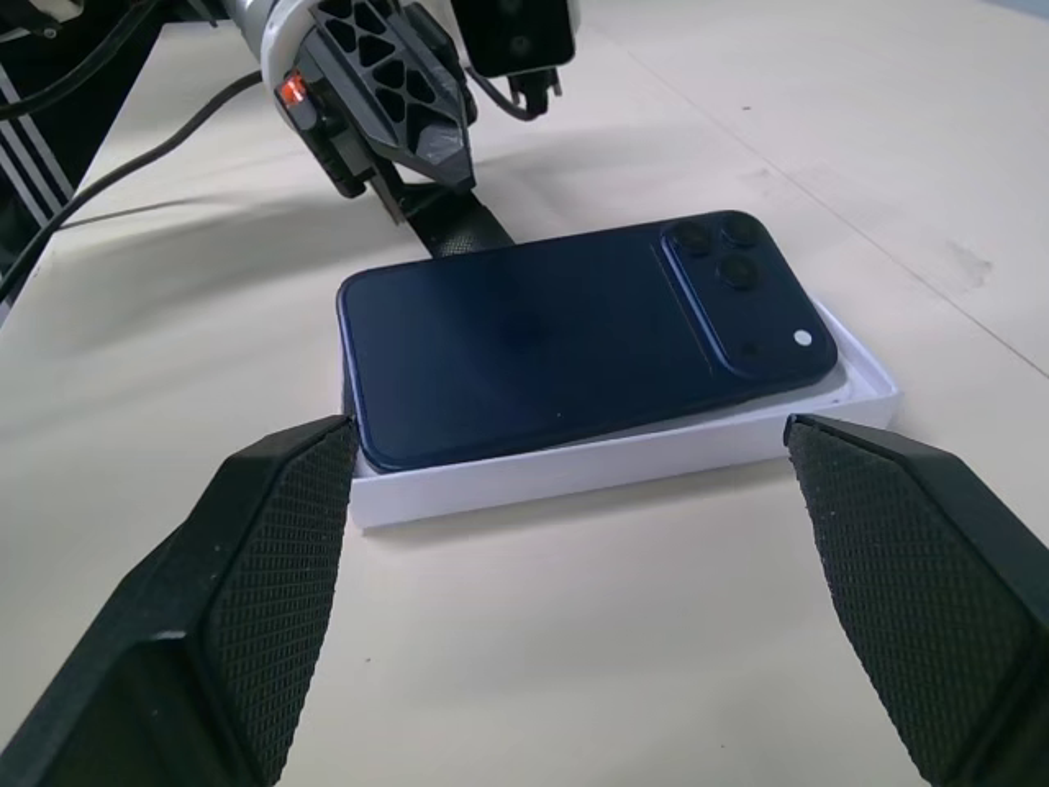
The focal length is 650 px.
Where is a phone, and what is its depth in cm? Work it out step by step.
Pixel: (620, 302)
Endpoints: (347, 377), (809, 300)
Apparent span = sqrt((809 - 347)^2 + (377 - 300)^2) = 468 px
Physical span ≈ 15.8 cm
Distance = focal length * physical span / apparent span = 650 * 15.8 / 468 = 21.9 cm
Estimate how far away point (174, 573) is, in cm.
6.1
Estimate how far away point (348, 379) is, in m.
0.198
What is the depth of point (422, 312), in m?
0.210
